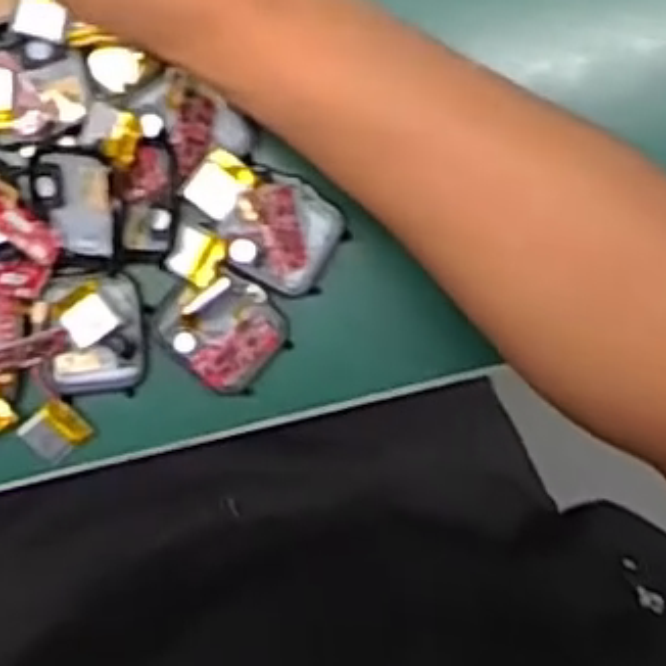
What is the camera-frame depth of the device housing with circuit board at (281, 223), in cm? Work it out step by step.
Edges: (218, 223), (318, 280)
Actual size across the line of sight ≈ 4.1 cm
Apparent size = √((318 − 218)² + (280 − 223)²) = 115 px
Focal length ≈ 1200 px
Distance from the camera = focal length × actual size / apparent size = 1200 × 4.1 / 115 = 42.8 cm
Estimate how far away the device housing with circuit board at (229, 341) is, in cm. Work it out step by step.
Edges: (177, 285), (266, 367)
Actual size across the line of sight ≈ 4.4 cm
Apparent size = √((266 − 177)² + (367 − 285)²) = 121 px
Distance from the camera = focal length × actual size / apparent size = 1200 × 4.4 / 121 = 43.6 cm
